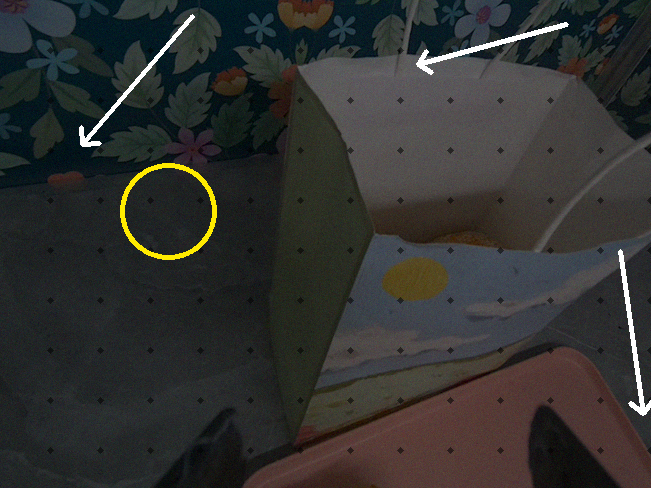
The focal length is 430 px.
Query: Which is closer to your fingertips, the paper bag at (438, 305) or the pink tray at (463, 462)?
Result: paper bag
